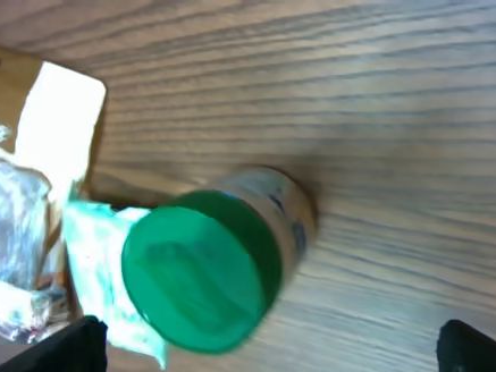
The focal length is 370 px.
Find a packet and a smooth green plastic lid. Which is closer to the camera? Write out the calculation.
Packet: pixel (10, 108), depth: about 23.3 cm
Smooth green plastic lid: pixel (200, 288), depth: about 14.3 cm
Depths: 14.3 < 23.3
Closer: smooth green plastic lid
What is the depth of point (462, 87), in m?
0.171
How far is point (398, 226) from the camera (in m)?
0.198
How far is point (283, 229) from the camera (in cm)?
16.3
